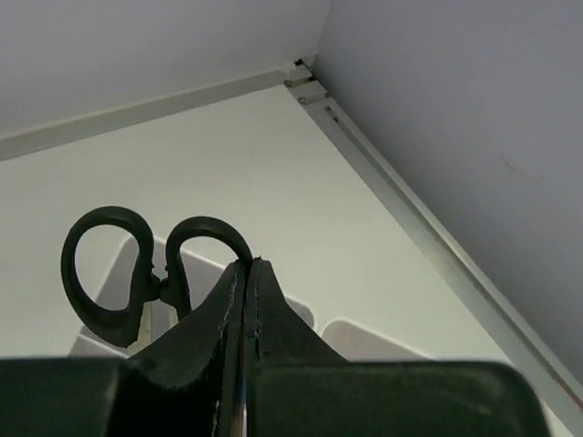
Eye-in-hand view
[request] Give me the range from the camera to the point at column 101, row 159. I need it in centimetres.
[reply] Looks like 40.0 centimetres.
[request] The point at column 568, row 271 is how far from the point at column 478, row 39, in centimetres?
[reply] Best guess: 19.2 centimetres.
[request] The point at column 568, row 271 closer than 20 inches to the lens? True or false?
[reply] True
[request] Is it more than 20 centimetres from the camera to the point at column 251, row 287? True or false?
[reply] False
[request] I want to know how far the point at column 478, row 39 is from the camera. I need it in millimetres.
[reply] About 380 millimetres from the camera.
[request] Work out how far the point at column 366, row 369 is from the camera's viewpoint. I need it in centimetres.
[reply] About 3.5 centimetres.
